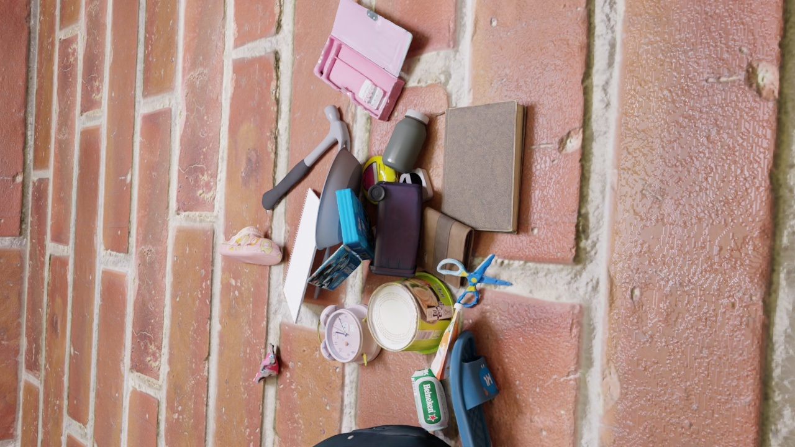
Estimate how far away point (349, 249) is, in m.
0.975
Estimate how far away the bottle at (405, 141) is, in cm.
103.5
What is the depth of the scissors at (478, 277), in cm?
94.5
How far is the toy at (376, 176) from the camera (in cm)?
109.6
